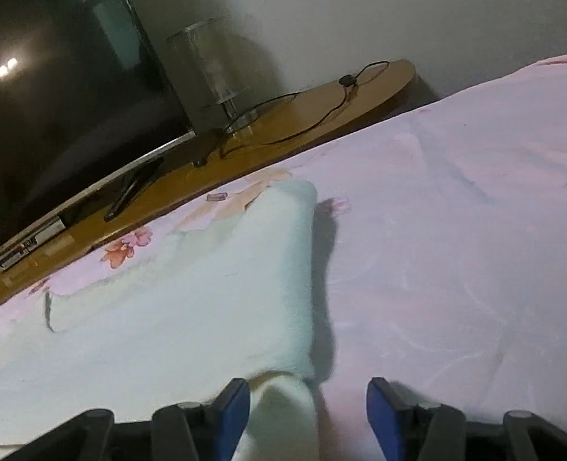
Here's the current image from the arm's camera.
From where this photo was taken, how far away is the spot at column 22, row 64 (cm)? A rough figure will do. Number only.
68
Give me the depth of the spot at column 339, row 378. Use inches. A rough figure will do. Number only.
7
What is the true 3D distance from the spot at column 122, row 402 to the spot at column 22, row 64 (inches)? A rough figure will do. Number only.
32
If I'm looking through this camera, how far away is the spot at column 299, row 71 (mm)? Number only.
1017
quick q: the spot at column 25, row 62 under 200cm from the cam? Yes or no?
Yes
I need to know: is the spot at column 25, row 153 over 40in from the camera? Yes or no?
No
